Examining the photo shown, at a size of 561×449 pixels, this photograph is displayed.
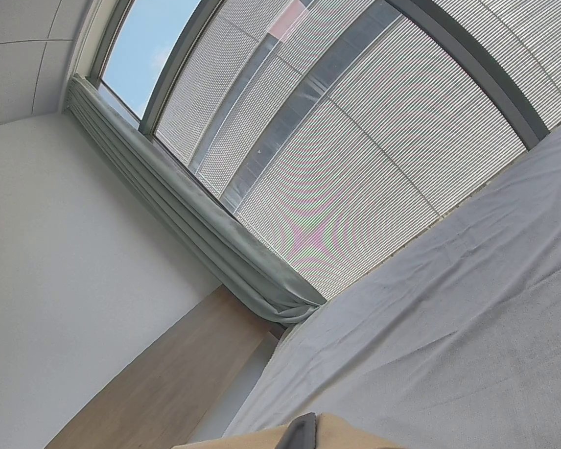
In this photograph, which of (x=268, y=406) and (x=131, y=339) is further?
(x=131, y=339)

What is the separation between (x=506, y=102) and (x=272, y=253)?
1313 millimetres

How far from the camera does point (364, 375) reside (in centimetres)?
47.3

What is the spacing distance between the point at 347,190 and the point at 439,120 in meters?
0.527

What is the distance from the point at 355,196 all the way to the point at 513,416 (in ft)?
3.626

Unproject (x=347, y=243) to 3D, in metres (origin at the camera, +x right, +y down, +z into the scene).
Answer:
(0.341, 0.090, 1.276)

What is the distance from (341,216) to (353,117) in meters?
0.471

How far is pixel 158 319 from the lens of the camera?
3.775 ft

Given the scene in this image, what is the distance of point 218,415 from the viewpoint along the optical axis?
91.1cm

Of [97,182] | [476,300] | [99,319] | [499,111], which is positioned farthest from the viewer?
[97,182]

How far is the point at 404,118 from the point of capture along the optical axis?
1.024m

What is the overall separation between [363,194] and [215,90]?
0.987 m

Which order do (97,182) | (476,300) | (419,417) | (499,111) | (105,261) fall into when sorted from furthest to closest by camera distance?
(97,182), (105,261), (499,111), (476,300), (419,417)

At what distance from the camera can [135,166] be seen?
5.005 feet

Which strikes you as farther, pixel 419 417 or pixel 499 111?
pixel 499 111

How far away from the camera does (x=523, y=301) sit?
274 millimetres

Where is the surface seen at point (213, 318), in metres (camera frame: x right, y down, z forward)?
(-0.367, 0.484, 1.279)

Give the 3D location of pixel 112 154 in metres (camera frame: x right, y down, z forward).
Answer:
(-1.127, -0.505, 1.597)

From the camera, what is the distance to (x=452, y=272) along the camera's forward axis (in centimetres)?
52.9

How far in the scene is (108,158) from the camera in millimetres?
1683

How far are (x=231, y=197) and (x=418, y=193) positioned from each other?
3.312 feet

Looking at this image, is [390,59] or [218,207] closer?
[390,59]

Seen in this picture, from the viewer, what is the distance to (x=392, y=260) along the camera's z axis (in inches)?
39.35
